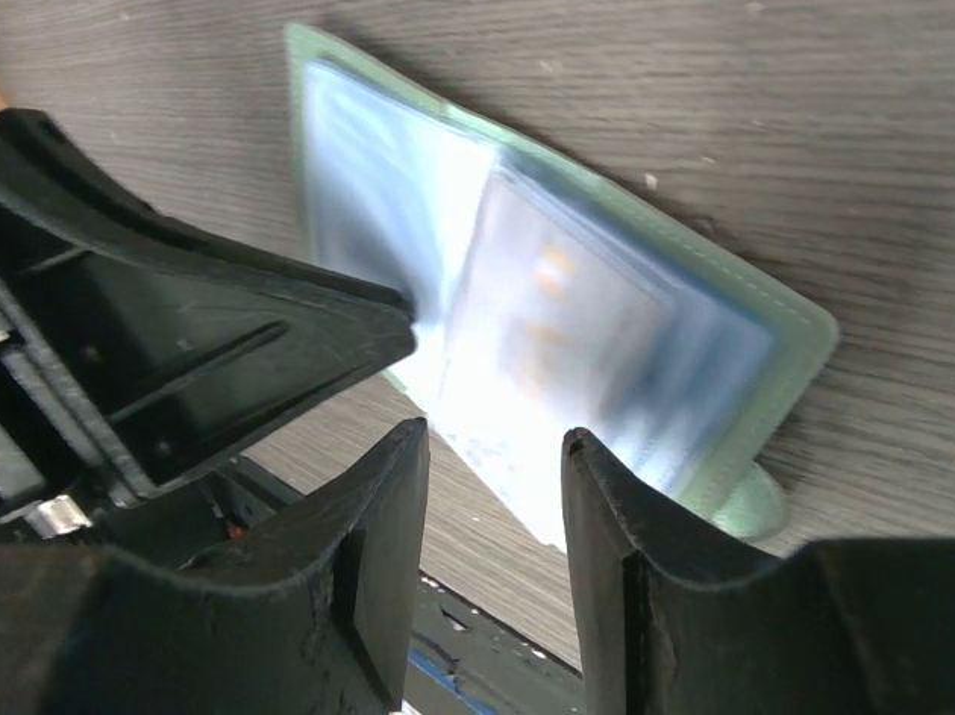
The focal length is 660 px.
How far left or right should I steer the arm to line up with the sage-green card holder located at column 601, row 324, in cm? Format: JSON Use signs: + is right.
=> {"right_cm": 2.4}
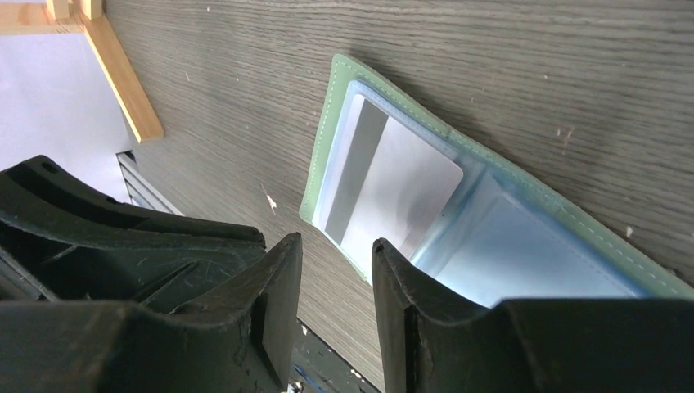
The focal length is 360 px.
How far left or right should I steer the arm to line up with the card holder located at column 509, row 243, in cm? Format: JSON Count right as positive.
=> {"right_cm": 5.8}
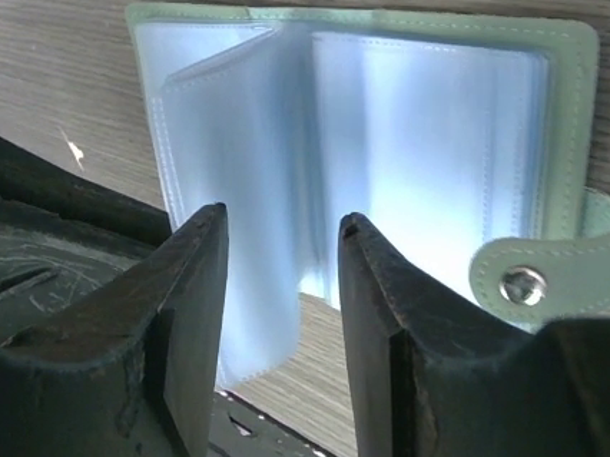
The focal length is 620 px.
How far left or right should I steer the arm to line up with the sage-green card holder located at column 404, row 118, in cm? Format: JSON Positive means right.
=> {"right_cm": 3.3}
